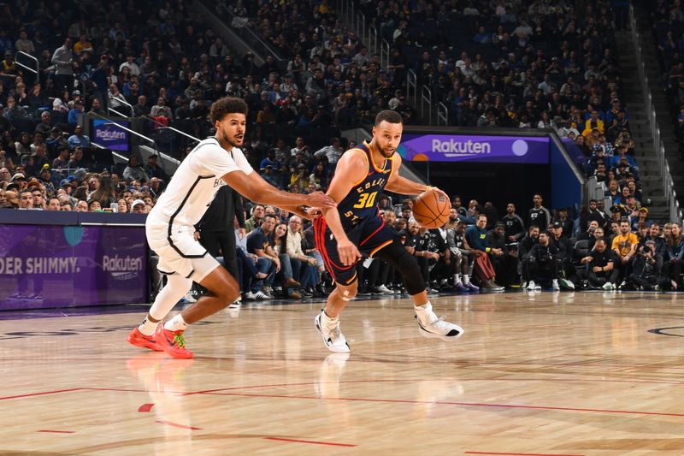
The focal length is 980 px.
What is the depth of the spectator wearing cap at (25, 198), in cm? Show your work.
Edges: (25, 190), (25, 209)
Physical span ≈ 27.0 cm
Span in pixels = 209 - 190 = 19 px
Depth = focal length · physical span / span in pixels = 980 · 27.0 / 19 = 1392.6 cm
